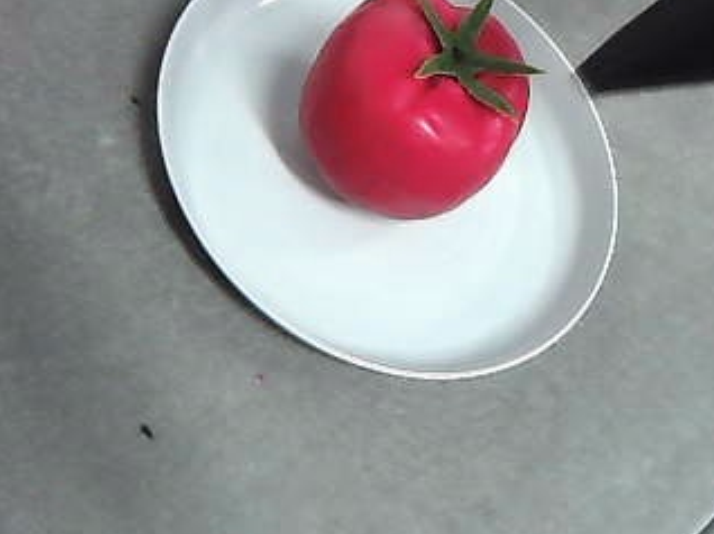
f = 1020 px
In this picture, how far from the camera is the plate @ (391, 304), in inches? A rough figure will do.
15 inches.
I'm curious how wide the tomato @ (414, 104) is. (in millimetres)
I'd estimate 73 millimetres.
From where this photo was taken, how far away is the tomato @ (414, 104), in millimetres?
I'd estimate 340 millimetres.
